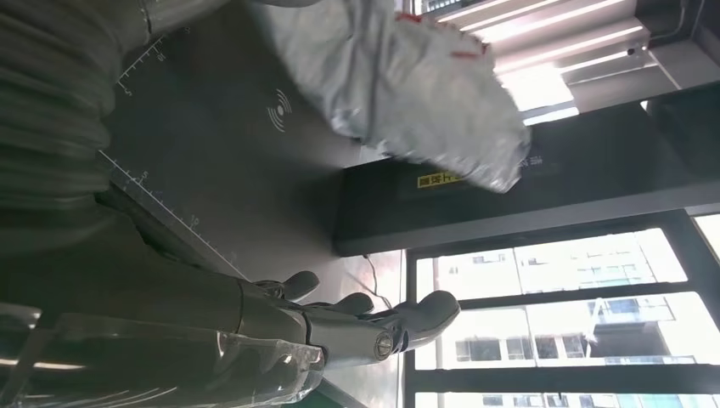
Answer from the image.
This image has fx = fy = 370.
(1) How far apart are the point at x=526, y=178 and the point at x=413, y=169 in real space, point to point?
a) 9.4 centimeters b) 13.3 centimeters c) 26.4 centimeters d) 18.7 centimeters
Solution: b) 13.3 centimeters
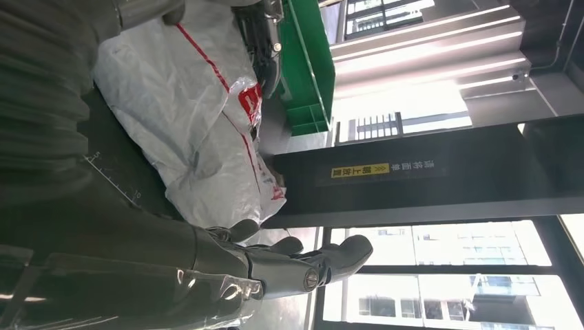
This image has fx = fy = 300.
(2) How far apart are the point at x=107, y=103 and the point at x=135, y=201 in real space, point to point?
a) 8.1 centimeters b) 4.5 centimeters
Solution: a) 8.1 centimeters
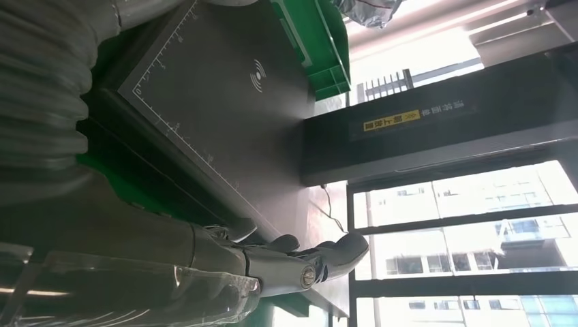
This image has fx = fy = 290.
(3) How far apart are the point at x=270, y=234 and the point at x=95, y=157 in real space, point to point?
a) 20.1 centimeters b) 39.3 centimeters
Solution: a) 20.1 centimeters
